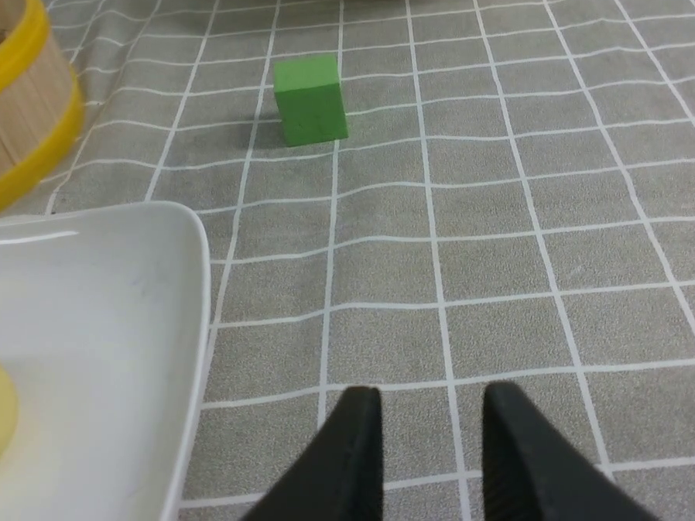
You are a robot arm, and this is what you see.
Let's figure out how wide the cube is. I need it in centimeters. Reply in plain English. It measures about 3.6 cm.
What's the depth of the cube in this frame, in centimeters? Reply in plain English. Looks like 38.0 cm.
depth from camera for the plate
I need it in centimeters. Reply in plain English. 30.8 cm.
